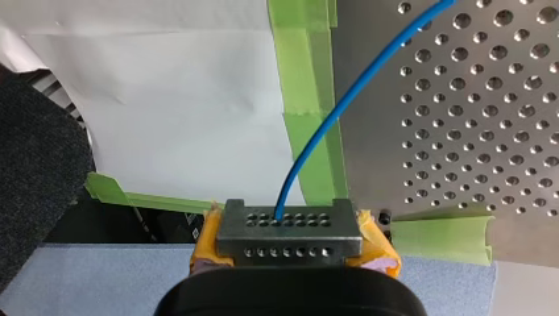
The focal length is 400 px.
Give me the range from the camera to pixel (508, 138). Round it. Approximately 26 centimetres.
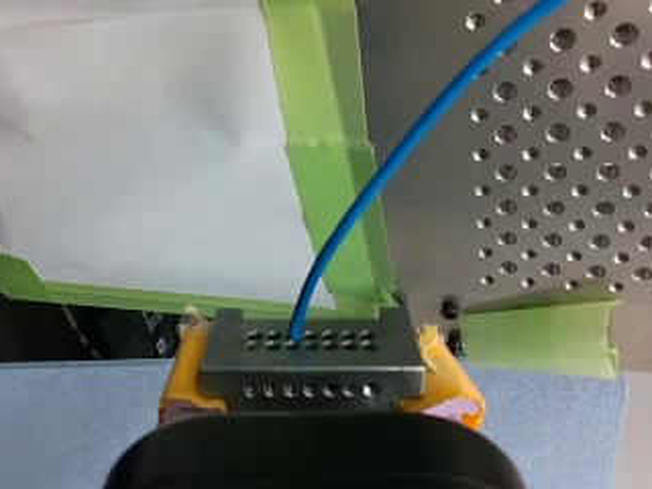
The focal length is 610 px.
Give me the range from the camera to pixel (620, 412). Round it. Approximately 39 centimetres.
